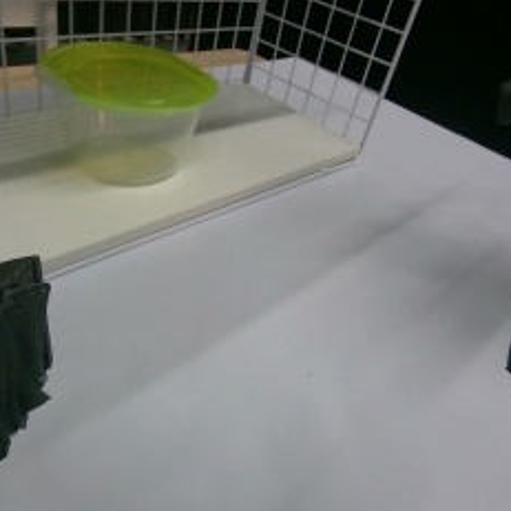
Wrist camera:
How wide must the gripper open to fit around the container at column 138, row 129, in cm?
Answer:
about 9.4 centimetres
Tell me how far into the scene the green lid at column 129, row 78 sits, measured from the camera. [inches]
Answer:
about 12.5 inches
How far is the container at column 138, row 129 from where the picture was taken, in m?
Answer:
about 0.284 metres
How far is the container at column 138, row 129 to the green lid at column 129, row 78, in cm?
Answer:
about 5.6 centimetres
